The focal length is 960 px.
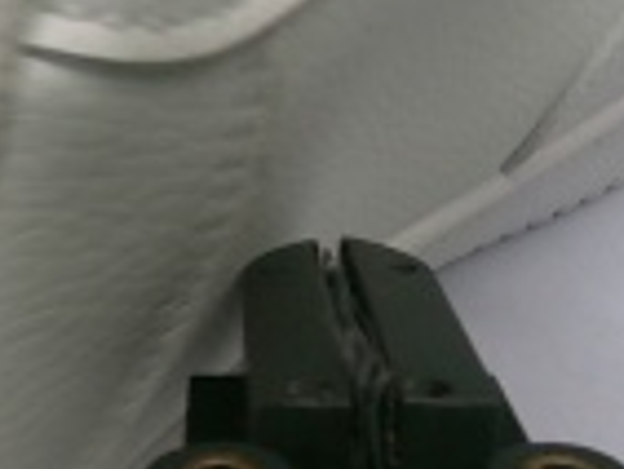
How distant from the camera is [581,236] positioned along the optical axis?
16.8 centimetres

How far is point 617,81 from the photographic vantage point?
0.151 metres

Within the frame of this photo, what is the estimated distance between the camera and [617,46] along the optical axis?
0.145m

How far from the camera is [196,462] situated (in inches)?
2.91

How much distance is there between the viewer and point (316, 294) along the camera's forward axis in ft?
0.318

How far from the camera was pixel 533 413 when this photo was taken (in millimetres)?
152

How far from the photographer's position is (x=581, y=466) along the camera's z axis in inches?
2.94
